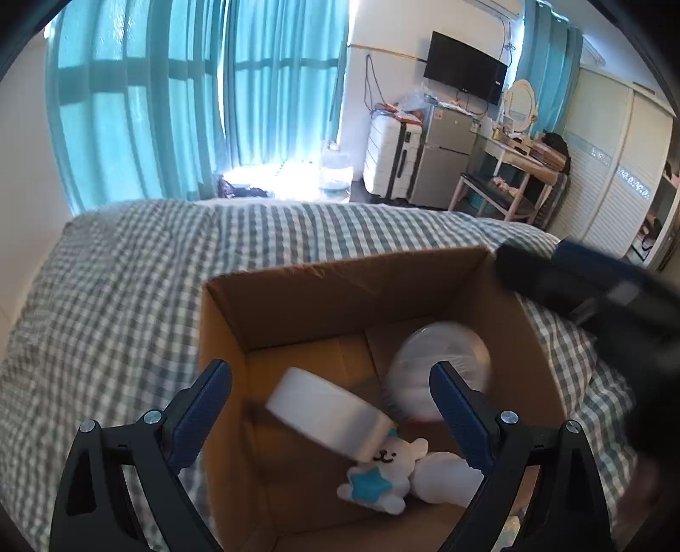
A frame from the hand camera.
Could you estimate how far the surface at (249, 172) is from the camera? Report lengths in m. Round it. Depth: 1.86 m.
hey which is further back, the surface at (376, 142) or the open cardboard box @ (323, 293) the surface at (376, 142)
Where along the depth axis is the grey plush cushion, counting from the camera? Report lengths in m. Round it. This image doesn't seem to have a grey plush cushion in it.
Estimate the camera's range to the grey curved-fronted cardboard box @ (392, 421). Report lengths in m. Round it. I can't answer that: there isn't a grey curved-fronted cardboard box in the photo.
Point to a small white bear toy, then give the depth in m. (383, 469), 0.15 m
